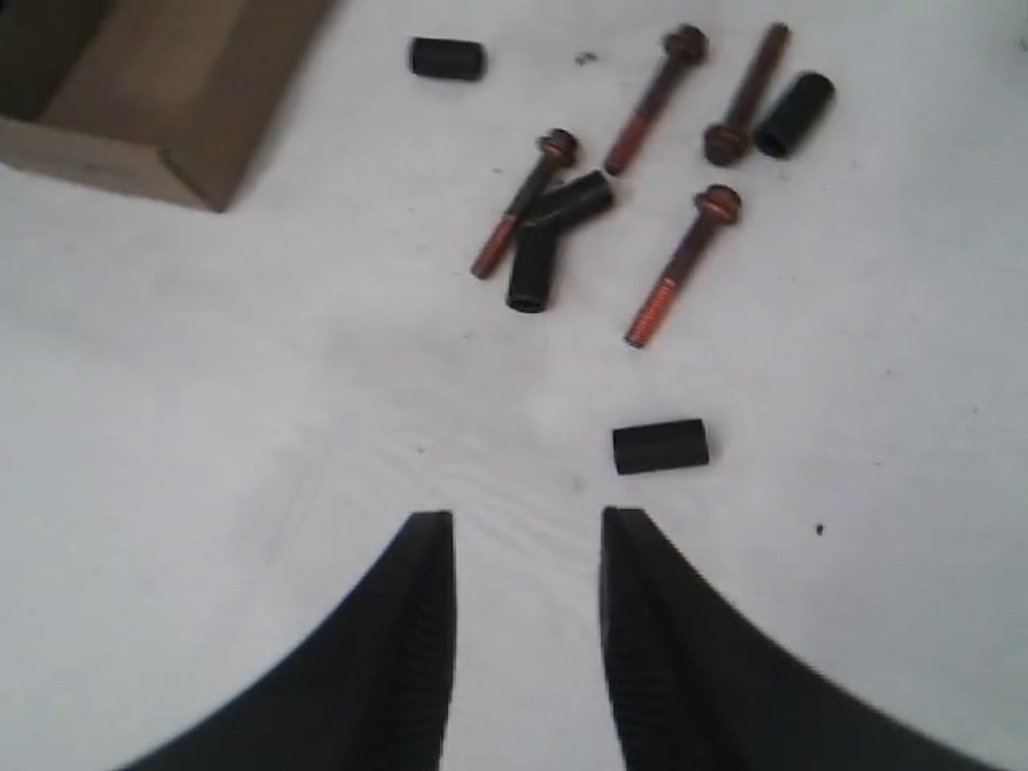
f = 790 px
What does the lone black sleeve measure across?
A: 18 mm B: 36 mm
A
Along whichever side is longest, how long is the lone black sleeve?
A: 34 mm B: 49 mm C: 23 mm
A
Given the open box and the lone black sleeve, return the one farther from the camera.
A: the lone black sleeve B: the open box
B
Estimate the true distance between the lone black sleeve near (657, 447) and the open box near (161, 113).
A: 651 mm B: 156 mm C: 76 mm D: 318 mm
D
